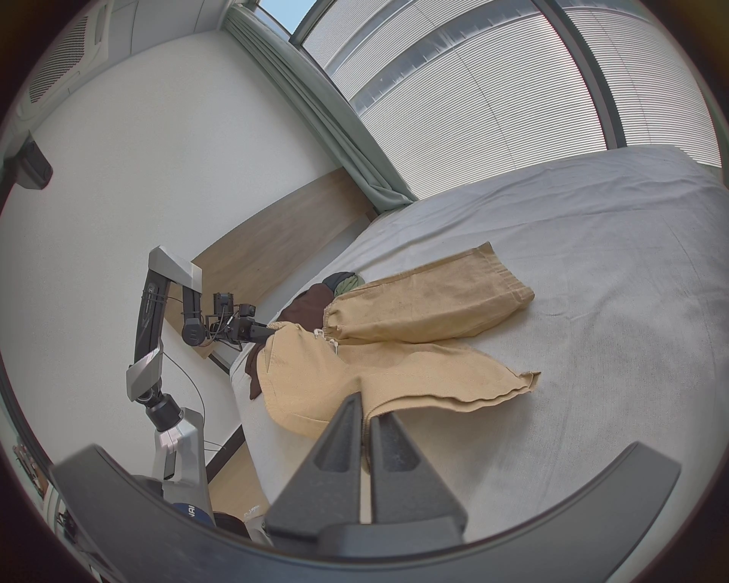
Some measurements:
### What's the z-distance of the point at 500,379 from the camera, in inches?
Estimated at 6.9 inches.

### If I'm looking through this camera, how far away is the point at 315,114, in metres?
I'd say 1.050 metres.

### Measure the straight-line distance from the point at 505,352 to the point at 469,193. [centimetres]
The distance is about 84.9 centimetres.

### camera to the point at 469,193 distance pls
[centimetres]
Somewhere near 79.7 centimetres.

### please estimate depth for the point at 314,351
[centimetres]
Its depth is about 33.3 centimetres.

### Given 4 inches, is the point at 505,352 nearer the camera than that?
No.

